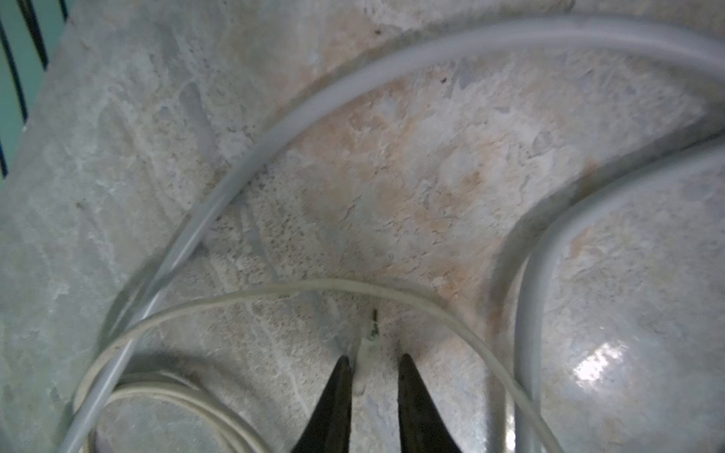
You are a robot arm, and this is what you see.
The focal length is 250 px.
What's the depth of pixel 568,207 in this frame? 8.5 centimeters
Is the distance from the camera to pixel 378,28 smaller than the distance from the camera to pixel 85,338? Yes
Need the farther of pixel 98,19 and pixel 458,76 from the camera. Pixel 98,19
